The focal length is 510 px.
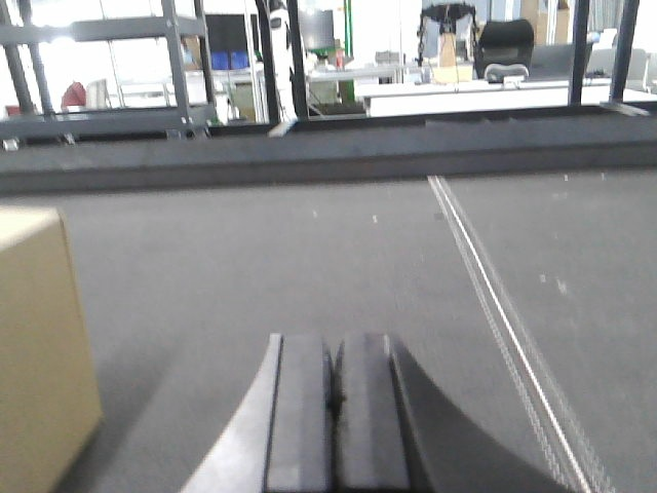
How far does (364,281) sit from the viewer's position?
0.539 m

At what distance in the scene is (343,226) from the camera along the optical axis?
0.703m

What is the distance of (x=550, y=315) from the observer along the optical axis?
44.7cm

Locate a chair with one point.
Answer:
[503,46]

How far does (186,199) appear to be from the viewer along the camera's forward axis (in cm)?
89.6

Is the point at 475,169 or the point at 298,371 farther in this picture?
the point at 475,169

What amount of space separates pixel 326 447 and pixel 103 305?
1.720 feet

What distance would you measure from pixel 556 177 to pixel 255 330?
0.601 meters

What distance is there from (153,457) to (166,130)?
4.717 feet

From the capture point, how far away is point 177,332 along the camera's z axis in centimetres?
47.6

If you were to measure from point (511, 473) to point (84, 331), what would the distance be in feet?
1.082

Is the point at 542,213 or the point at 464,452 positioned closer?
the point at 464,452

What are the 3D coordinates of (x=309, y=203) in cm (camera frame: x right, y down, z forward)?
(-3.0, -4.2, 82.6)

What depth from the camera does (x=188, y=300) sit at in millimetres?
537

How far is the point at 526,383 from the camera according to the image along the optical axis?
1.193ft

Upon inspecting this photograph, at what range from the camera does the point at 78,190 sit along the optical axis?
0.983m

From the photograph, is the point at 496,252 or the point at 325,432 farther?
the point at 496,252

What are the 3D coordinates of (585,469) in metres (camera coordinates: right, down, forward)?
(0.145, 0.136, 0.289)
